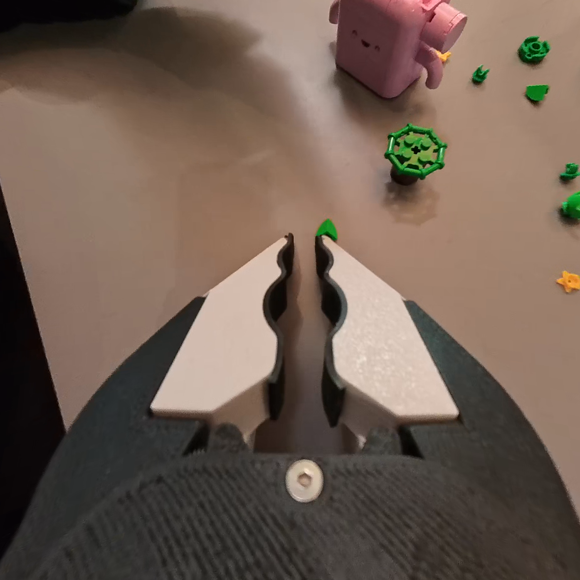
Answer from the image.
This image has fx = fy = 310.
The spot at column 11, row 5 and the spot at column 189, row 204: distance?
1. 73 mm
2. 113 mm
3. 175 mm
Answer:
3
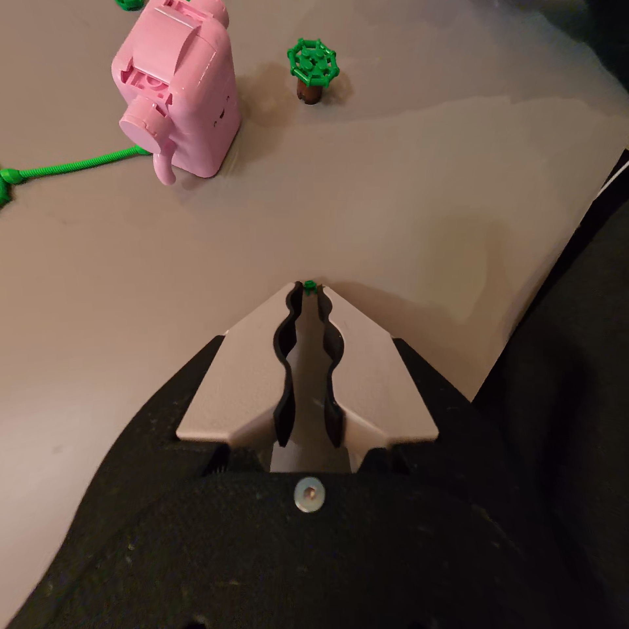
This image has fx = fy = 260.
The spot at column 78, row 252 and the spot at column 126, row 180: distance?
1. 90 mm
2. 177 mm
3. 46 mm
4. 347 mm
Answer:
3
